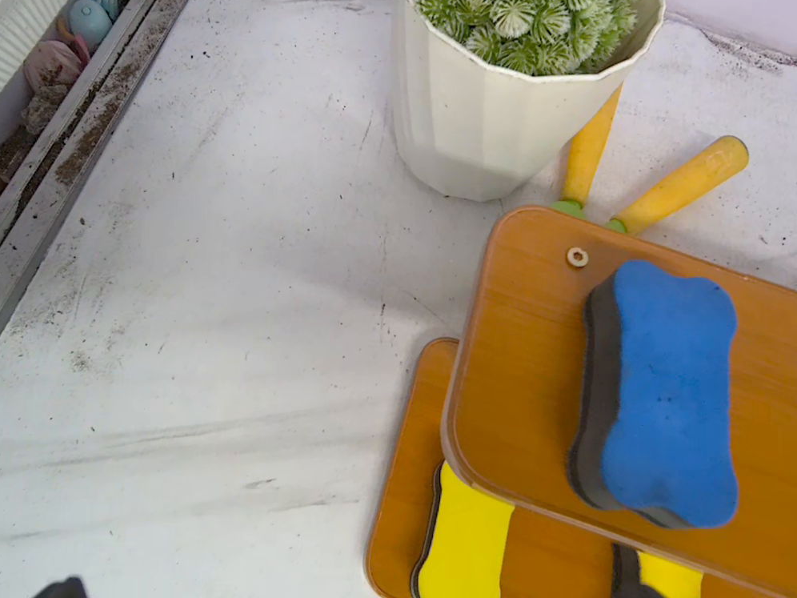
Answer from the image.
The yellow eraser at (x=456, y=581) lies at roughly 25.4 cm from the camera.
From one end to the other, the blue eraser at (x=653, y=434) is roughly 6.8 cm.
